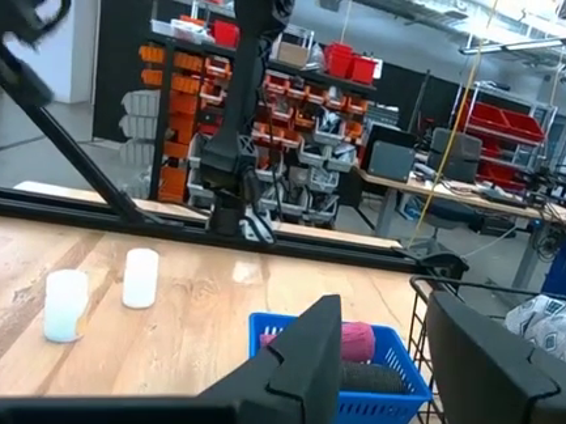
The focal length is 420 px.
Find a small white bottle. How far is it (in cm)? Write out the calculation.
Location: (144, 259)
Edges: (138, 308), (142, 249)
Span in the image = √((142 − 138)² + (308 − 249)²) = 59 px
Real span ≈ 6.8 cm
Distance from the camera = focal length × real span ÷ span in the image = 420 × 6.8 ÷ 59 = 48.4 cm
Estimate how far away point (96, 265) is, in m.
0.55
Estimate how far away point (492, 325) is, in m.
0.08
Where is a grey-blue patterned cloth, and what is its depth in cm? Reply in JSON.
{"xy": [547, 321], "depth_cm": 41.3}
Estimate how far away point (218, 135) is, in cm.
64.1
